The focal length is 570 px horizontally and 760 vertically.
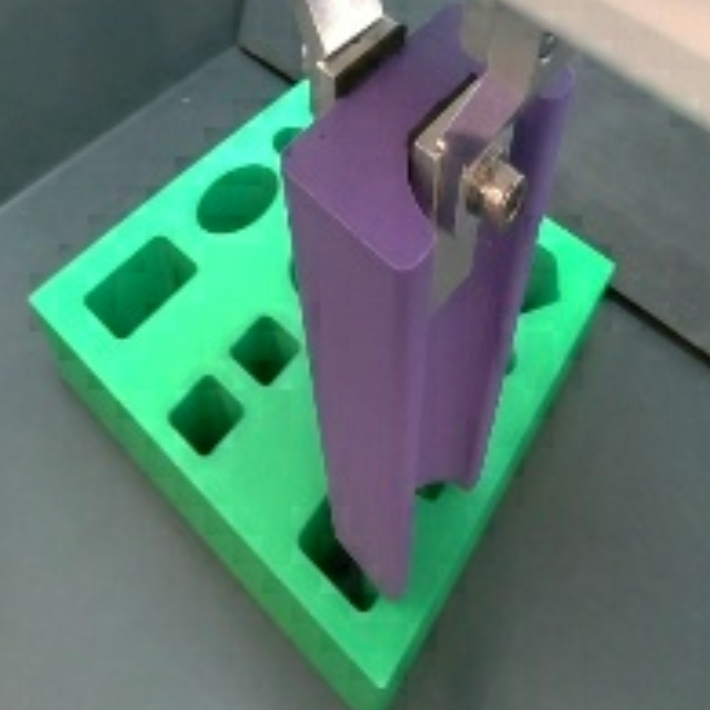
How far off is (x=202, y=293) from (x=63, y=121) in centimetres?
20.1

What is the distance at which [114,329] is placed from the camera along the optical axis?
1.052 ft

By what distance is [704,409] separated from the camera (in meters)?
0.342

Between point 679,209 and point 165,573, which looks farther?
point 679,209

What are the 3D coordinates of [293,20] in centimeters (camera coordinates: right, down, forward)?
(-5.2, -21.0, 47.5)

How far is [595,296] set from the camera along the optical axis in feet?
1.033

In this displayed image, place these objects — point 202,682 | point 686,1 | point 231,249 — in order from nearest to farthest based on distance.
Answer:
point 686,1
point 202,682
point 231,249

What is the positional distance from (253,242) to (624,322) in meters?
0.244

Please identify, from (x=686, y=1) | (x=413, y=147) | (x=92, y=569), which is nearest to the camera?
(x=686, y=1)

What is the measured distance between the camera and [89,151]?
432 millimetres

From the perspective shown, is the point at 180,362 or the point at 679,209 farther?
the point at 679,209

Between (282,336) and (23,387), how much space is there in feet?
0.510

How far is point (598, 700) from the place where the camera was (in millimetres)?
258

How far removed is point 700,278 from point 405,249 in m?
0.323

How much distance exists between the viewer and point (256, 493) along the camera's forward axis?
24.6 cm

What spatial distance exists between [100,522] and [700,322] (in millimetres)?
366

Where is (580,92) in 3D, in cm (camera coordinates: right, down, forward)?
(15.1, -13.1, 37.4)

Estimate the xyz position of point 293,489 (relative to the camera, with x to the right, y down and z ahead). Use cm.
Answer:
(-2.7, 4.4, 24.8)

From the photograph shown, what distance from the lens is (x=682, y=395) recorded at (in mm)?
346

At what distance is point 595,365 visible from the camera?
1.162ft

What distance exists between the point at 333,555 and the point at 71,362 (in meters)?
0.154

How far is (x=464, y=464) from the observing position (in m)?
0.225

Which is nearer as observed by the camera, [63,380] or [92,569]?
[92,569]
